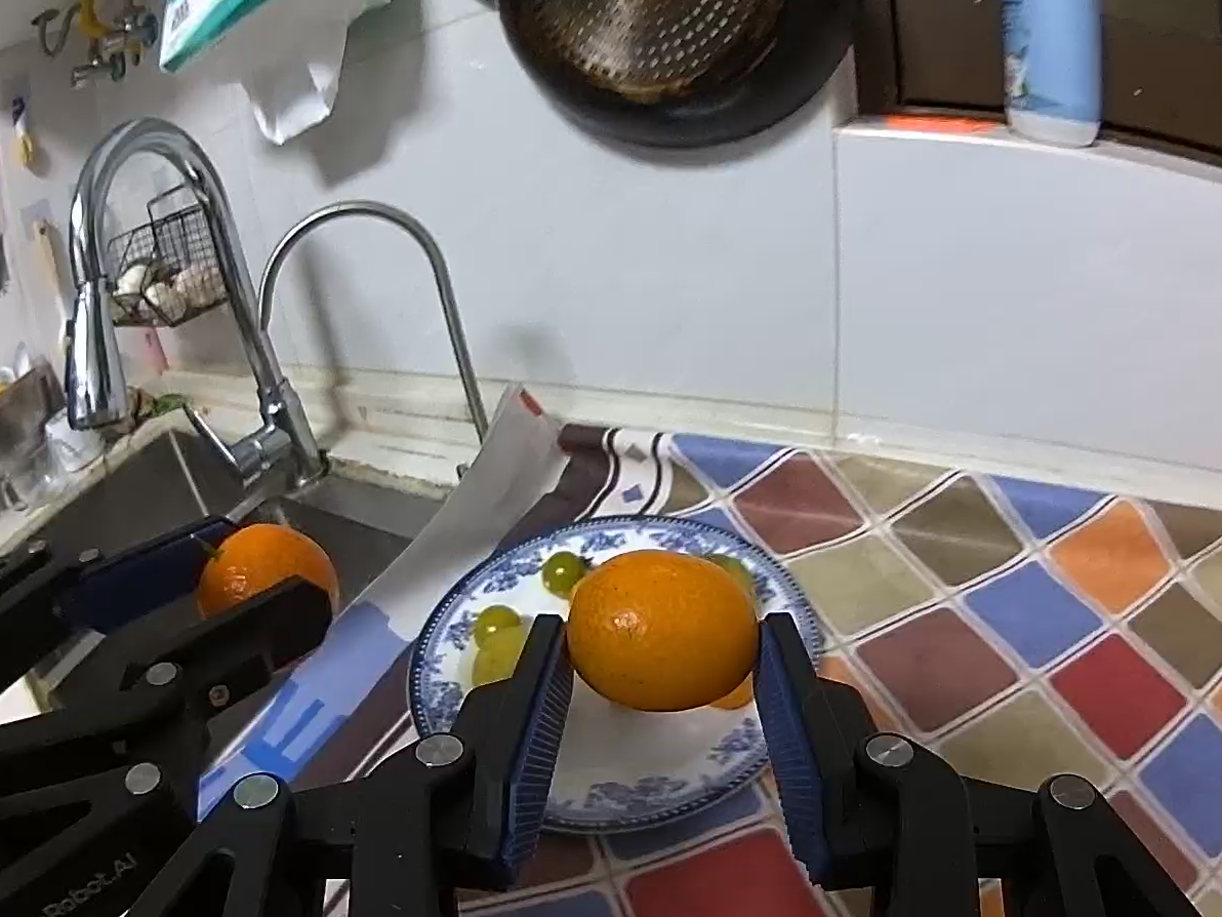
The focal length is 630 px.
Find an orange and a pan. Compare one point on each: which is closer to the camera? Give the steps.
Orange: pixel (661, 627), depth: about 10.9 cm
Pan: pixel (706, 7), depth: about 26.6 cm
Depths: 10.9 < 26.6
Closer to the camera: orange
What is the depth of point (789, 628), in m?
0.112
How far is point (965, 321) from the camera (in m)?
0.346
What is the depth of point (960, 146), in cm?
29.2
